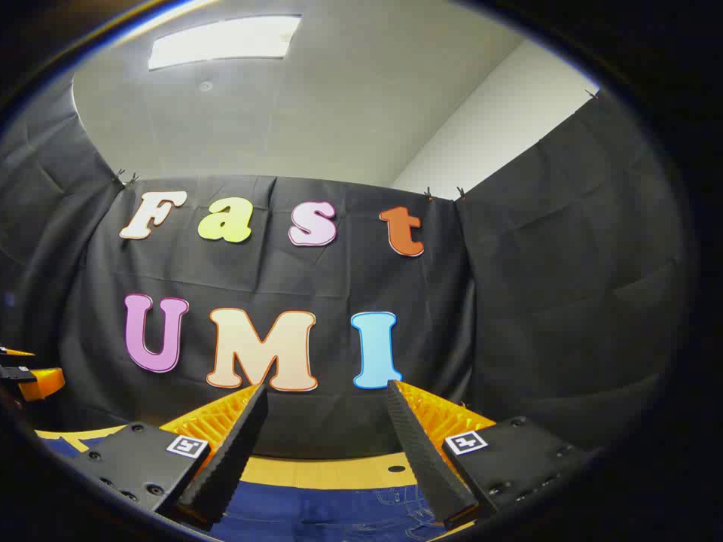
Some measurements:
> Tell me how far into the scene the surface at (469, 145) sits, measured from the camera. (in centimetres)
The surface at (469, 145) sits about 115.9 centimetres away.
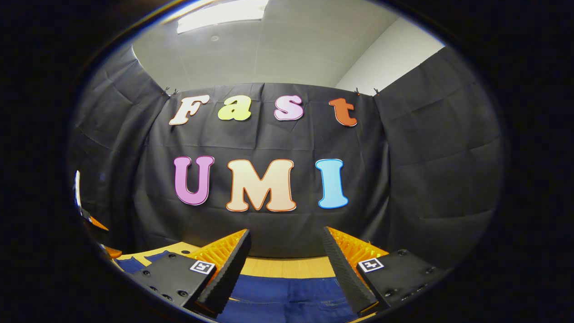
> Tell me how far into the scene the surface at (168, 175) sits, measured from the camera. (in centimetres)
The surface at (168, 175) sits about 60.9 centimetres away.
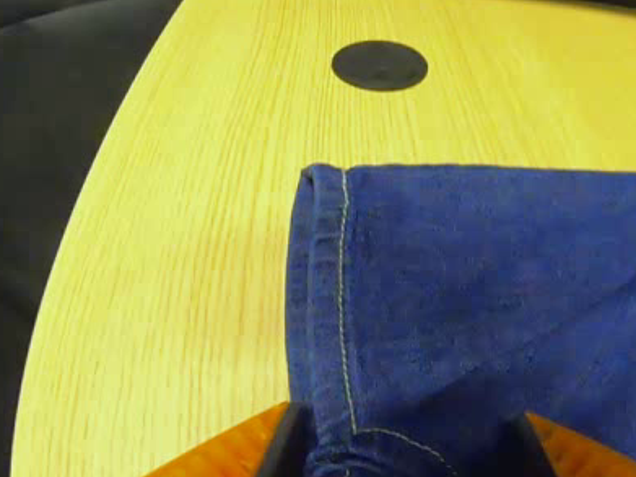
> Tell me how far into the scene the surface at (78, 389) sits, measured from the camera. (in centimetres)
The surface at (78, 389) sits about 17.8 centimetres away.
